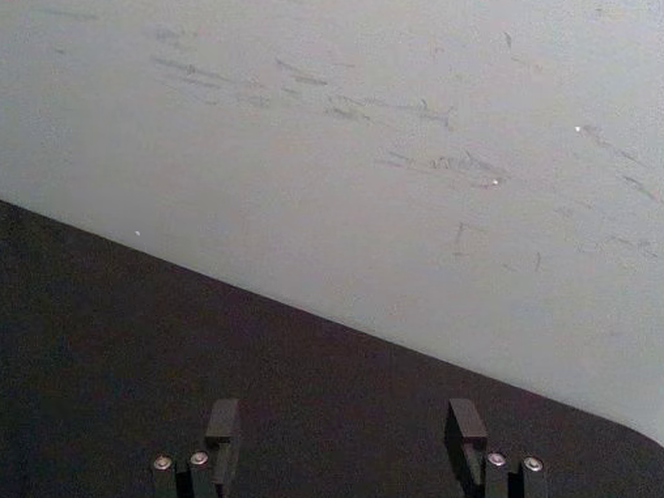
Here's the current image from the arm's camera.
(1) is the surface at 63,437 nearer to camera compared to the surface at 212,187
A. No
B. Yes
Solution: B
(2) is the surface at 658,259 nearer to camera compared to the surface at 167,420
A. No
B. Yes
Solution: A
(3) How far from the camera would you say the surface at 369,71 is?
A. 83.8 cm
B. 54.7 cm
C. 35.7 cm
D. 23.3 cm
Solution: C
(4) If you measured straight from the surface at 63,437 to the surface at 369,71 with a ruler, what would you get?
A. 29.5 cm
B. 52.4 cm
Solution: A
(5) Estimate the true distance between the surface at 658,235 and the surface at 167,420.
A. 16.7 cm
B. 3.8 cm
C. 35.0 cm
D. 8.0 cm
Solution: C
